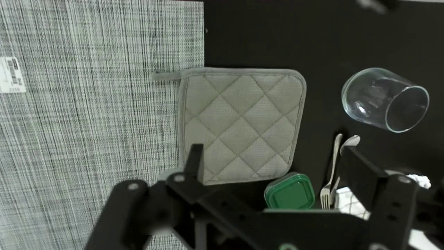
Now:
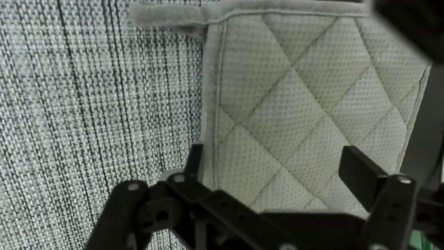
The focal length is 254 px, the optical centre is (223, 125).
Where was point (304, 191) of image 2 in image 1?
[230, 152]
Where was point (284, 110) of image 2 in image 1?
[216, 113]
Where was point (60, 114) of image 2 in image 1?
[126, 107]
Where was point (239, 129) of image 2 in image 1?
[194, 119]
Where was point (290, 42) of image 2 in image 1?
[217, 85]
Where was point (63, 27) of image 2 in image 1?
[130, 79]
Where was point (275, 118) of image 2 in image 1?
[212, 116]
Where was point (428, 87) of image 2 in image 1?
[310, 107]
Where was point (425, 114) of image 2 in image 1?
[312, 121]
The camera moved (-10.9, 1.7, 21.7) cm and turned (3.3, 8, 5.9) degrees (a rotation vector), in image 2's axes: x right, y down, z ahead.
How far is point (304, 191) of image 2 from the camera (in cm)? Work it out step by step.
In image 1: (230, 152)
Lens distortion: small
With the camera's turn undone = (230, 152) rotated by (-3.3, -8, -5.9) degrees = (198, 168)
Disparity in x = 198 - 304 = -106 px
Pixels from centre = 198 - 223 = -25 px
Depth = (focal length * move right - pixels from centre * move ahead) / disparity = (254 * (-10.9) - (-25) * 21.7) / (-106) = (-2768.6 - (-542.5)) / (-106) = -2226.1 / (-106) = 21.0 cm
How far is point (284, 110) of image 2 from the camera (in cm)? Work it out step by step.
In image 1: (216, 113)
Lens distortion: small
With the camera's turn undone = (216, 113) rotated by (-3.3, -8, -5.9) degrees = (180, 130)
Disparity in x = 180 - 284 = -104 px
Pixels from centre = 180 - 223 = -43 px
Depth = (focal length * move right - pixels from centre * move ahead) / disparity = (254 * (-10.9) - (-43) * 21.7) / (-104) = (-2768.6 - (-933.1)) / (-104) = -1835.5 / (-104) = 17.6 cm
